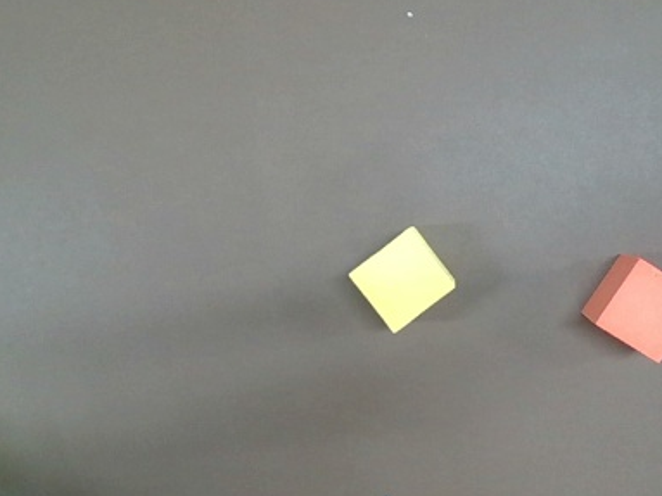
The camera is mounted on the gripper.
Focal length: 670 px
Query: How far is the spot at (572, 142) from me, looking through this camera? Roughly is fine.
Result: around 0.55 meters
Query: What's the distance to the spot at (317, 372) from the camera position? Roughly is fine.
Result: around 0.60 meters
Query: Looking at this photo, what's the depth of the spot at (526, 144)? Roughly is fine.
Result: around 0.56 meters
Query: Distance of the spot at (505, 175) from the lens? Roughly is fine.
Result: around 0.56 meters
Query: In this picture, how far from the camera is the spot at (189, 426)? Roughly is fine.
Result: around 0.62 meters
